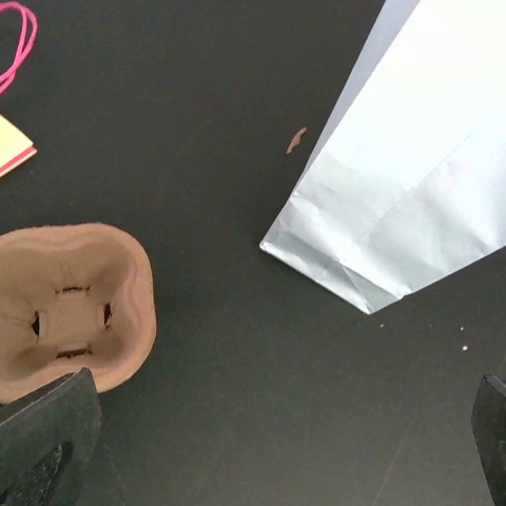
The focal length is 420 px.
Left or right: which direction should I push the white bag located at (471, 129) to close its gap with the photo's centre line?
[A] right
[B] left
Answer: [B] left
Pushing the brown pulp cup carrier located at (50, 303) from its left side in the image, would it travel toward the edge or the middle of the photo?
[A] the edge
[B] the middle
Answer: [B] the middle
